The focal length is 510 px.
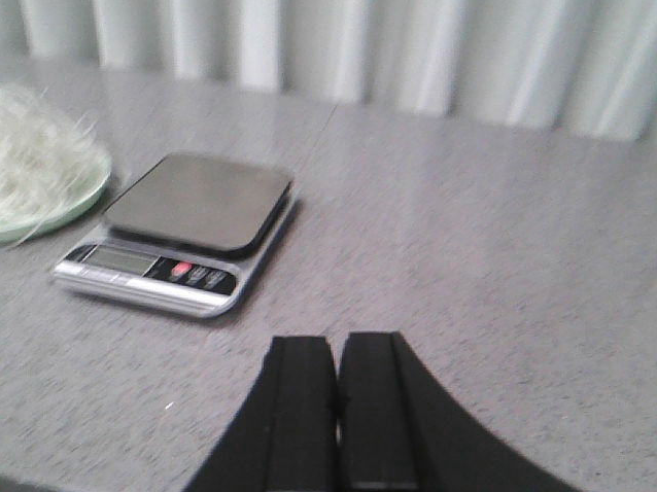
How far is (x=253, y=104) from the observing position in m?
0.751

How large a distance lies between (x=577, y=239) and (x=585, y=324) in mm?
133

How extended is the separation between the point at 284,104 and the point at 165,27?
235mm

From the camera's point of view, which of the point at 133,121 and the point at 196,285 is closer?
the point at 196,285

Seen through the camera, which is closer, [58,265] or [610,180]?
[58,265]

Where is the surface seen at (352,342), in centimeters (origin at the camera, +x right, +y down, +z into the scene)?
(0.5, 2.2, 11.5)

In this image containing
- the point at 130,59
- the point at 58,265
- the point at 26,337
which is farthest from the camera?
the point at 130,59

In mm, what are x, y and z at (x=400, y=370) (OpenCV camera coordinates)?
(14, 24, 101)

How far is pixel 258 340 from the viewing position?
373 mm

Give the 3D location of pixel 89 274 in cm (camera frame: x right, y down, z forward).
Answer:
(-18.2, 2.1, 38.8)

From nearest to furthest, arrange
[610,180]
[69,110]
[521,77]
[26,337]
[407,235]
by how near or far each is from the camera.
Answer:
[26,337], [407,235], [610,180], [69,110], [521,77]

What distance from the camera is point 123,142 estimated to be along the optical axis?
621 mm

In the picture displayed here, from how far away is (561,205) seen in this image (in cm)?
57.5

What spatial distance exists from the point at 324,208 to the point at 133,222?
19.3 cm

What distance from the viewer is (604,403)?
1.152 feet

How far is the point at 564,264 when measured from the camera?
0.481 meters

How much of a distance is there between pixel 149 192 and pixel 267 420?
39.9 centimetres

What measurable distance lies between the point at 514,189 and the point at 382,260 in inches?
8.98

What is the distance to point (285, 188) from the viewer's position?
48.5 centimetres

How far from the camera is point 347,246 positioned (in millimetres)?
478

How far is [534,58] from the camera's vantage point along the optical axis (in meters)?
0.706

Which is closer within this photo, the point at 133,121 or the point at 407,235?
the point at 407,235

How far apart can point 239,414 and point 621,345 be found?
38.8cm
